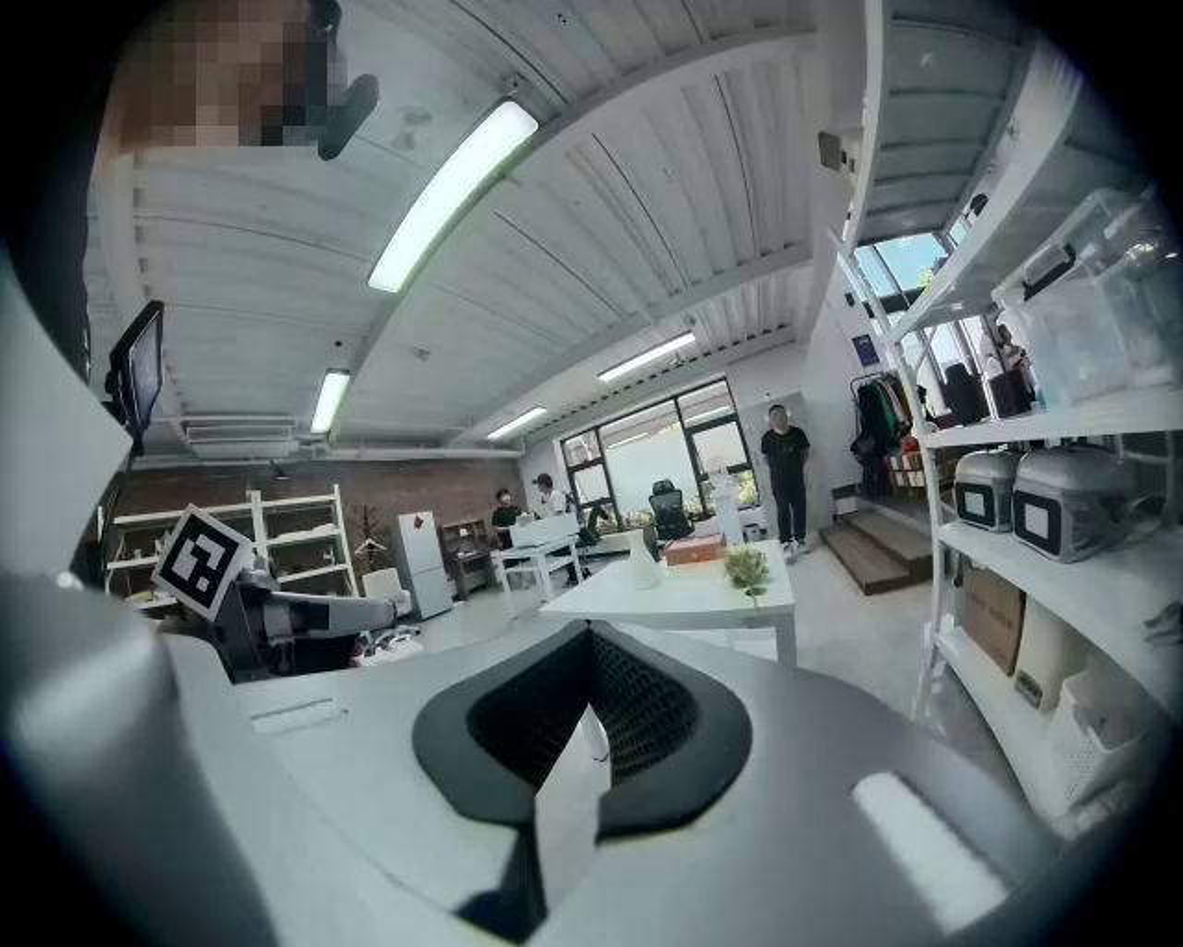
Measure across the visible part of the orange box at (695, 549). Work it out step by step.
Physical span ≈ 22.7 cm
Edge pixels: (667, 553), (724, 546)
Apparent span = √((724 - 667)² + (553 - 546)²) = 57 px
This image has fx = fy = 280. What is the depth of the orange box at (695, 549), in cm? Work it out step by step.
Distance = focal length × physical span / apparent span = 280 × 22.7 / 57 = 111.5 cm
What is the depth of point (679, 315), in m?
2.423
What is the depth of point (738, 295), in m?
2.511
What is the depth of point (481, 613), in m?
3.365
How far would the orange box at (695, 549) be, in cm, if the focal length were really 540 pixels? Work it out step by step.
Distance = focal length × physical span / apparent span = 540 × 22.7 / 57 = 215.1 cm
